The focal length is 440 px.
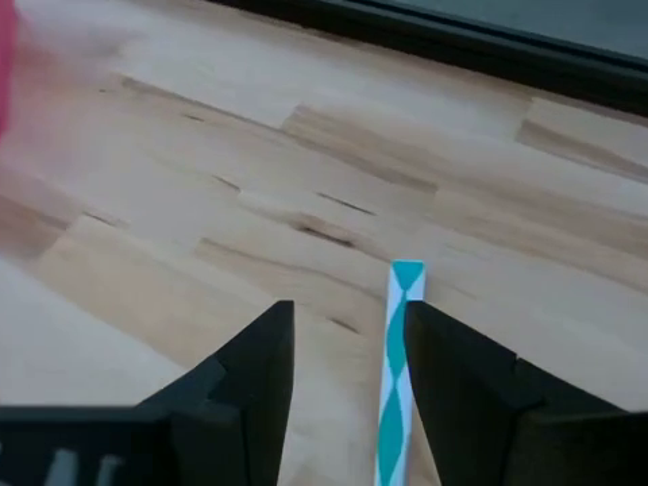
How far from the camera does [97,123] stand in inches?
9.79

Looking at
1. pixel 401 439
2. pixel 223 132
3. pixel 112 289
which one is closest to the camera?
pixel 401 439

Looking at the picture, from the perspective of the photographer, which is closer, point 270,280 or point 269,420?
point 269,420

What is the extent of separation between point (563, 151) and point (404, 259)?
0.366 feet

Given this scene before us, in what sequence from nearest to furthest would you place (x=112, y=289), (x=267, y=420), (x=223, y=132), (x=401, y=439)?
(x=267, y=420)
(x=401, y=439)
(x=112, y=289)
(x=223, y=132)

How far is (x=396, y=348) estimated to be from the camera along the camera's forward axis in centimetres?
16.9

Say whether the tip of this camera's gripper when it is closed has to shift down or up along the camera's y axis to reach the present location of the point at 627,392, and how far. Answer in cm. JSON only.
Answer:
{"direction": "down", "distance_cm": 3.6}

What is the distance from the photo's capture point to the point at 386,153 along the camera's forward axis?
240 millimetres

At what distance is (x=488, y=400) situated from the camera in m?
0.065

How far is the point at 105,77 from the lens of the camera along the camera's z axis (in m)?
0.273

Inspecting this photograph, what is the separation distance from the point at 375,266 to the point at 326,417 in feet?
0.231

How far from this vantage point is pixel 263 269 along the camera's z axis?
7.84 inches

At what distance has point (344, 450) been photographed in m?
0.155

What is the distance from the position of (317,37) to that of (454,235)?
182mm

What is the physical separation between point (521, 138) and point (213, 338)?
0.192m

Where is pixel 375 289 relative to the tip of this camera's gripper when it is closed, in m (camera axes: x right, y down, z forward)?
(0.016, 0.001, 0.083)

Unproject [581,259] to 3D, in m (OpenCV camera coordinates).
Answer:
(0.115, 0.008, 0.196)

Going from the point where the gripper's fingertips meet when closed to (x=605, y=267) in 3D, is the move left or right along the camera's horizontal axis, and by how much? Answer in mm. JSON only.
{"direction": "right", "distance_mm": 117}

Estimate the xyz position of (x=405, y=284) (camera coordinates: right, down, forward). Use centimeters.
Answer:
(3.4, 1.7, 18.2)

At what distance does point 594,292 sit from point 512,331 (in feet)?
0.138

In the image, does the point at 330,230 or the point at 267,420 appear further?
the point at 330,230

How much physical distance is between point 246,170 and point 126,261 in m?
0.078

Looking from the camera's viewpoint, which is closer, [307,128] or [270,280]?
[270,280]

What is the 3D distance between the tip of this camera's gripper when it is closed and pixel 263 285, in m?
0.091

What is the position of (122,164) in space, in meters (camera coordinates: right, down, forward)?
(-0.110, -0.043, 0.231)

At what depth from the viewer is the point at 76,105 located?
0.258 metres

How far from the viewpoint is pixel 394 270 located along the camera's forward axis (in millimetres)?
186
